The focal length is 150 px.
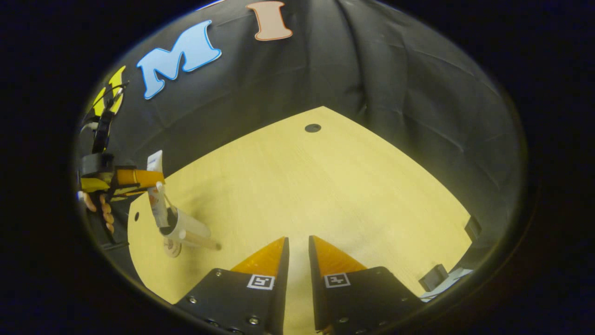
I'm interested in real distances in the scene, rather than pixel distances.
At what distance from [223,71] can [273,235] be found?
0.60 metres

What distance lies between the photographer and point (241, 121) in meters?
0.55

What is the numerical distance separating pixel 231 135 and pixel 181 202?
36.4cm

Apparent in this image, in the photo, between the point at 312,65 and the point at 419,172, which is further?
the point at 312,65

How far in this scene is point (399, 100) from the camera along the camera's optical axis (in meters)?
0.42

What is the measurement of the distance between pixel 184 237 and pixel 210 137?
0.49 metres

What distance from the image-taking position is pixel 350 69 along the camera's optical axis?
52.0cm

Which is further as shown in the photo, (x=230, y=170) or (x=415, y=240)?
(x=230, y=170)

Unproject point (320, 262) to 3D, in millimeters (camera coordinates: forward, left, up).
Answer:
(93, -17, -78)

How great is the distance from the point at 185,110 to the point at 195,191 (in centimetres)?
34.7

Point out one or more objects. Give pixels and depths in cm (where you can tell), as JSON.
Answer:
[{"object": "cup", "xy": [186, 228], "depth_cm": 20.7}, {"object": "desk", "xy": [325, 186], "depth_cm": 32.0}, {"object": "toothbrush", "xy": [162, 195]}, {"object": "coaster", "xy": [172, 247]}]

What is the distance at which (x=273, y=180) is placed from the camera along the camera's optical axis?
362 mm

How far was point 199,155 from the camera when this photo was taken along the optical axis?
544 mm

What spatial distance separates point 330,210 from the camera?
27.6cm

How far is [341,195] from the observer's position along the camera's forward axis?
29.5 cm

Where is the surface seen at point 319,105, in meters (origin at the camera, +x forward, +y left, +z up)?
(0.654, -0.101, 0.360)

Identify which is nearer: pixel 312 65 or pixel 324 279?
pixel 324 279

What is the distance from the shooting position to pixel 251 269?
8.1 centimetres
